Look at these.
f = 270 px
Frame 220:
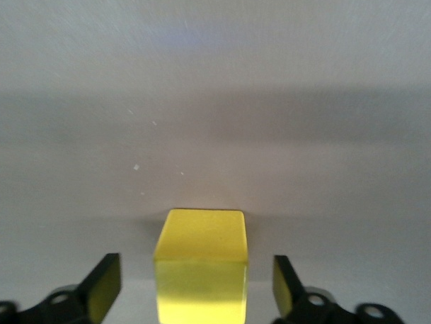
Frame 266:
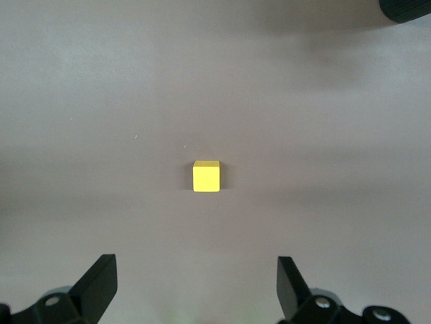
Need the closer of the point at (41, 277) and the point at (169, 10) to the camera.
the point at (169, 10)
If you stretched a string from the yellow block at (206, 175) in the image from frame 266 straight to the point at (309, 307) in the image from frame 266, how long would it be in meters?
0.414 m
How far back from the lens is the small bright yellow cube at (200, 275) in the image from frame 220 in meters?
0.139 m
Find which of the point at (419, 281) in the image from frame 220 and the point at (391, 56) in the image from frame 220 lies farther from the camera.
the point at (419, 281) in the image from frame 220
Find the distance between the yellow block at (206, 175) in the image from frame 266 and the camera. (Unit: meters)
0.512 m
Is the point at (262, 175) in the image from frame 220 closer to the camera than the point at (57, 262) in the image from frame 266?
yes
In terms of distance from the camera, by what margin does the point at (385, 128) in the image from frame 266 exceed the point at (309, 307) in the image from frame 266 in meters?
0.432 m
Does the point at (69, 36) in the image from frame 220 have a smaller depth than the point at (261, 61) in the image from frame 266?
yes
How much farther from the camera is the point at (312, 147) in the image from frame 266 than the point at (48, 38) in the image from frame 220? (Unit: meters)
0.396 m
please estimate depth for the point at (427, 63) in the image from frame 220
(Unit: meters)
0.146 m
